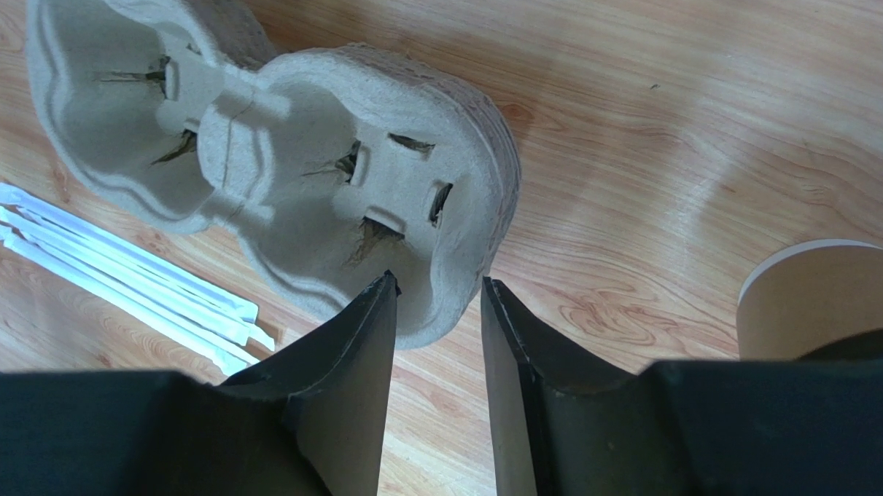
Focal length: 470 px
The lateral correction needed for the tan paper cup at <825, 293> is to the right.
